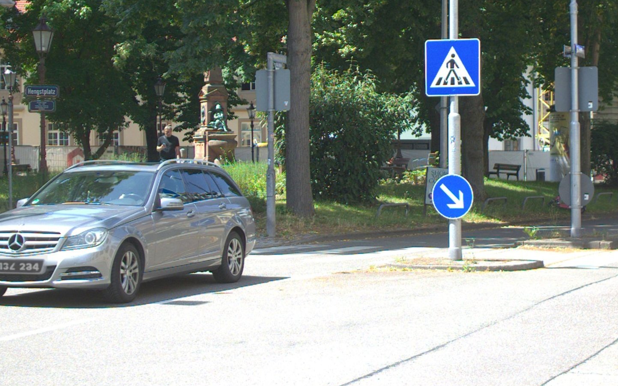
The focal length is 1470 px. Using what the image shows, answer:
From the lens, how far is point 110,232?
1485 centimetres

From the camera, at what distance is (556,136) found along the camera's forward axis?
7967 cm

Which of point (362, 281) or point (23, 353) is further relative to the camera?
point (362, 281)

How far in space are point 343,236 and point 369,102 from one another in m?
7.82

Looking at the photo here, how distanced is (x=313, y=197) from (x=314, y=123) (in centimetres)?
147

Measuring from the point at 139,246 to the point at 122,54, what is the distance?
4480cm

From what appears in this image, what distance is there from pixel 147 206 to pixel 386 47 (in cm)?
2411

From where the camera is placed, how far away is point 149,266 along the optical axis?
589 inches

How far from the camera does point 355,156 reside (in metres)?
34.9

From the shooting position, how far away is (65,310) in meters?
13.9

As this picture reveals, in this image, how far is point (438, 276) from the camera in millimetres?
17677

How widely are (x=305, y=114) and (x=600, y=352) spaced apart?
58.0 ft

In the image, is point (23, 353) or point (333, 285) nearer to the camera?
point (23, 353)

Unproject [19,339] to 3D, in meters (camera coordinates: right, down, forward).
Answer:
(-2.32, 1.16, 11.76)

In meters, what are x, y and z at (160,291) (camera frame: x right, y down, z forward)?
(-1.53, 1.01, 15.11)

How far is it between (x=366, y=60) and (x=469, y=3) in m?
3.69

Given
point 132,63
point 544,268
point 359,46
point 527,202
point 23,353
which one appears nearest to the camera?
point 23,353

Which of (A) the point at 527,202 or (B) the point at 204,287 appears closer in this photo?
(B) the point at 204,287

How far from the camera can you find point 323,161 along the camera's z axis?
2928 centimetres

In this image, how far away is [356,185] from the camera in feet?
115

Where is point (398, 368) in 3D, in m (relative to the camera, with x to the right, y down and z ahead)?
(0.65, 1.26, 10.61)

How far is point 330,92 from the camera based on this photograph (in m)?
35.0

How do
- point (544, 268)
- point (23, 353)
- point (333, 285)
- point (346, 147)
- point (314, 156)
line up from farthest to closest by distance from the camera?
point (346, 147) > point (314, 156) > point (544, 268) > point (333, 285) > point (23, 353)
